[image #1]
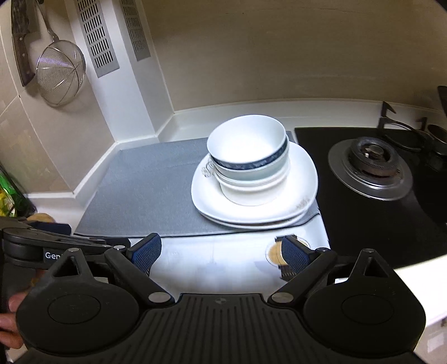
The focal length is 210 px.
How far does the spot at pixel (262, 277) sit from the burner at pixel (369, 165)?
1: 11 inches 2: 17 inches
1
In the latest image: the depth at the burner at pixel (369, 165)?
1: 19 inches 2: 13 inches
2
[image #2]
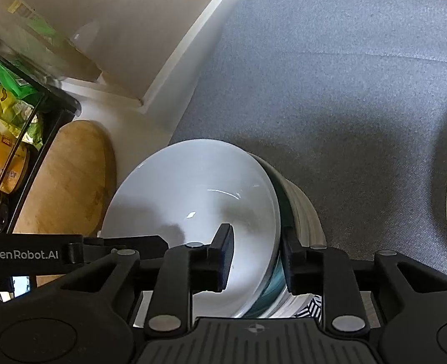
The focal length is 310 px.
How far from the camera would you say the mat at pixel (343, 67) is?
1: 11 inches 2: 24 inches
1
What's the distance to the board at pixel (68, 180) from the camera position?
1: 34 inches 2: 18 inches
2
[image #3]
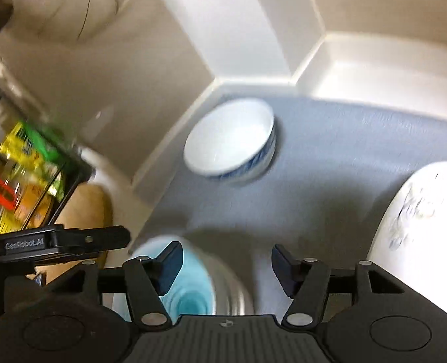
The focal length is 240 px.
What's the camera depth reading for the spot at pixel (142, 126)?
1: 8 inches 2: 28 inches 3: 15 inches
3
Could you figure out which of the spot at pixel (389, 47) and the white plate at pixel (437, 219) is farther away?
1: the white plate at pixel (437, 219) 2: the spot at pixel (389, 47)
2
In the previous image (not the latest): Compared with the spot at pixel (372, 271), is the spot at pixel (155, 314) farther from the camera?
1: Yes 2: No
2
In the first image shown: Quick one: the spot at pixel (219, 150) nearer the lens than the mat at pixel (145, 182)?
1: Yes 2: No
1
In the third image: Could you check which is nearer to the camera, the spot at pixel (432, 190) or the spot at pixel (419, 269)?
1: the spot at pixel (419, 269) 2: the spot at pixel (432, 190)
1
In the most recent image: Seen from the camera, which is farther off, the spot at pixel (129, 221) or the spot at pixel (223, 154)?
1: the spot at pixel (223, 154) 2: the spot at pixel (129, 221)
2
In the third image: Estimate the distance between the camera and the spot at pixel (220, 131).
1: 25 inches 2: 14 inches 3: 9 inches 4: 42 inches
2
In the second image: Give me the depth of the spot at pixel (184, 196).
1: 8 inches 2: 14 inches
1
